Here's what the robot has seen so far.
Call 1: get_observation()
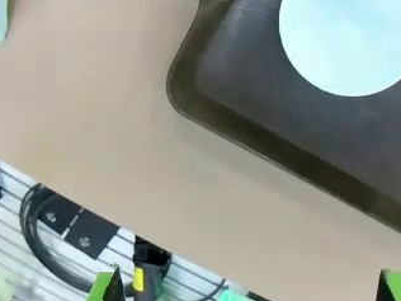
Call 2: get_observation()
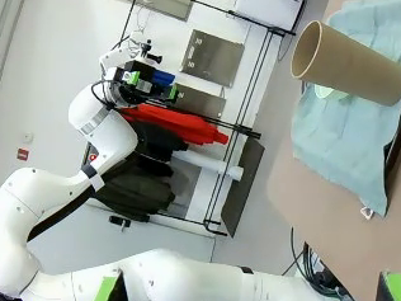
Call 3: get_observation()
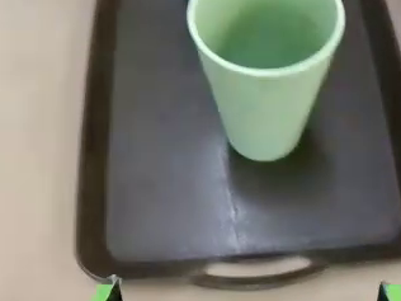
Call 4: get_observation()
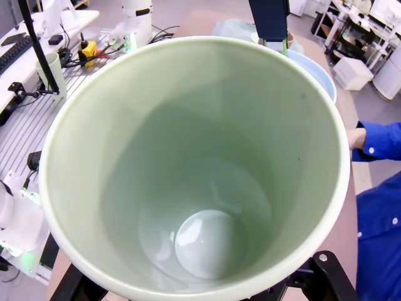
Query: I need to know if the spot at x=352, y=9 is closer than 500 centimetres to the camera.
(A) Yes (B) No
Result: A
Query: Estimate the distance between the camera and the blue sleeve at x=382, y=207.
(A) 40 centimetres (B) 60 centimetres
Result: A
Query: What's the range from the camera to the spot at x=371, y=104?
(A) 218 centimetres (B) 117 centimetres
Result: A
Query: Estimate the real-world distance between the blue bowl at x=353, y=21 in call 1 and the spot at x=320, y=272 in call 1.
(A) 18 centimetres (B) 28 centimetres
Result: B
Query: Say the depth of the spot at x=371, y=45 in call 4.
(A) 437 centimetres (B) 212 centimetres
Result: B
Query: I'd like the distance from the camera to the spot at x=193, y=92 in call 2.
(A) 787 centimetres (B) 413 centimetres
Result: B
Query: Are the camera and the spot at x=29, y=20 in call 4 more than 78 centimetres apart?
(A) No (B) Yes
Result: A
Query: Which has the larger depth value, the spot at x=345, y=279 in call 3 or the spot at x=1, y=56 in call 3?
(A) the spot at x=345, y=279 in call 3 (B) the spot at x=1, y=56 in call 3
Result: B
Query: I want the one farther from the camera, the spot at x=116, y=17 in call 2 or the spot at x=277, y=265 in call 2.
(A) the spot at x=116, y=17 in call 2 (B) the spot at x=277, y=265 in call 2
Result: A
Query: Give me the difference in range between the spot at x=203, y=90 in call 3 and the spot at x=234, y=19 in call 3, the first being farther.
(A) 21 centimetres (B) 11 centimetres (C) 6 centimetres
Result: B
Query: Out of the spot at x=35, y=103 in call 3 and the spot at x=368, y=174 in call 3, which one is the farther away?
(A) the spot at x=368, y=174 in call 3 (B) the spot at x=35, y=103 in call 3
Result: B
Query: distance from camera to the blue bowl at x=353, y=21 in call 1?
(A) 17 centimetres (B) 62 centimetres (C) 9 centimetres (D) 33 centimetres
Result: D
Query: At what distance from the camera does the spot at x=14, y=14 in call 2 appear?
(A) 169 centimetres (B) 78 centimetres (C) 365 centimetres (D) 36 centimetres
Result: C
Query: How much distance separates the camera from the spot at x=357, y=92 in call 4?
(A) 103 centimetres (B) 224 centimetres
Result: B
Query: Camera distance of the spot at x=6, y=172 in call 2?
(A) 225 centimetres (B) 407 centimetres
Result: B
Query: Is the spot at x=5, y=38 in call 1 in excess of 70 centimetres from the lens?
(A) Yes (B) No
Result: B
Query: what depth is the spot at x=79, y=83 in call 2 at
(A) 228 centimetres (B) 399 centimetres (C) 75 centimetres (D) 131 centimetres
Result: B
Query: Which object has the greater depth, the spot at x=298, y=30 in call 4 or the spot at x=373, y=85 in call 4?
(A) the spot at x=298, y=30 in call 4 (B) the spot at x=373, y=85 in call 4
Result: A
